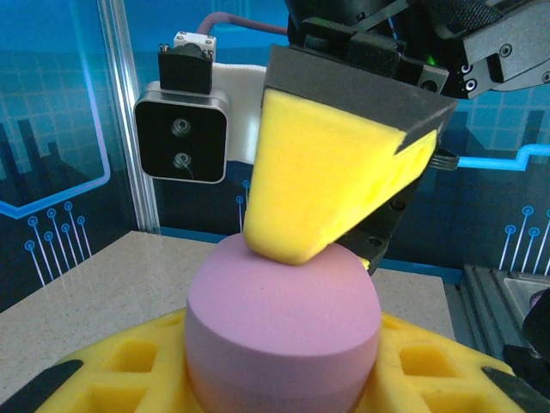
Seen from the camera, the point at column 289, row 212 lies at a depth of 7.2 centimetres.
The distance between the lens and the point at column 79, row 218 is 67.8 centimetres.
Along the optical axis, the point at column 52, row 38 lies beyond the case at pixel column 284, row 319 by 52.5 centimetres.
Measured from the camera, the closer of the point at column 284, row 247 and the point at column 515, row 145 is the point at column 284, row 247.
The 3D distance between the point at column 284, row 247 and the case at pixel column 284, row 319 comes to 1.7 centimetres.
The point at column 464, row 280 has a depth from the camera of 62.2 centimetres.
The estimated depth of the point at column 12, row 182 from the camera is 54.9 centimetres.
